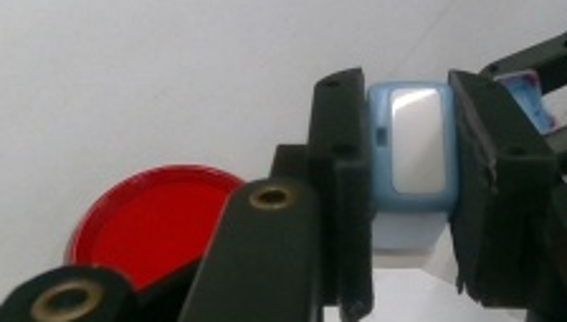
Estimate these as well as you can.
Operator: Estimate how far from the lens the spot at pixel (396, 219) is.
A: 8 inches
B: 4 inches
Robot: B
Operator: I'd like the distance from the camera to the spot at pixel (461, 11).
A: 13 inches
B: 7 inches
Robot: A
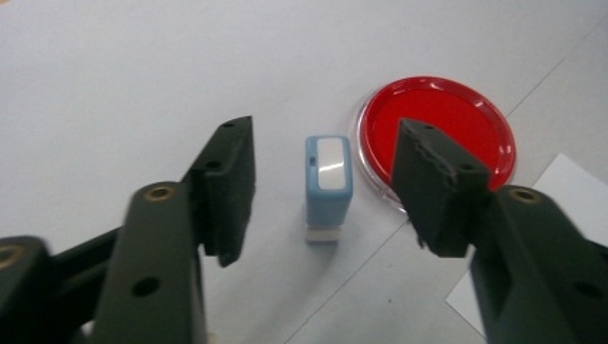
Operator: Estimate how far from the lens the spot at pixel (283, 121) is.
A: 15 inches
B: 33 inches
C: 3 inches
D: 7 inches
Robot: D
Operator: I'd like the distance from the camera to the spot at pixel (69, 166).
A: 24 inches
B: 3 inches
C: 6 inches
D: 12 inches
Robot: C
